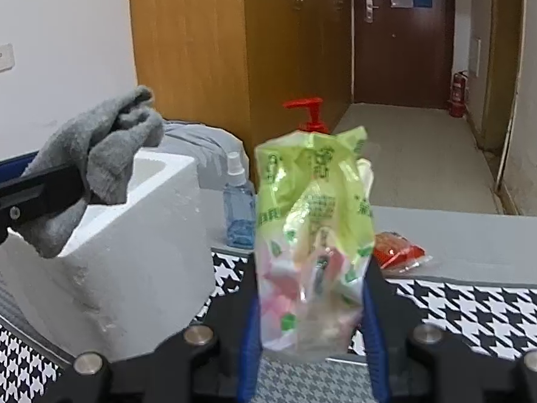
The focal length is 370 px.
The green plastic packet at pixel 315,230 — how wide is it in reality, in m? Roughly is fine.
0.03m
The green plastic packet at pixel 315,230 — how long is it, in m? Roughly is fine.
0.07m
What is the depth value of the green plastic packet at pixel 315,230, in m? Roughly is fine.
0.10m
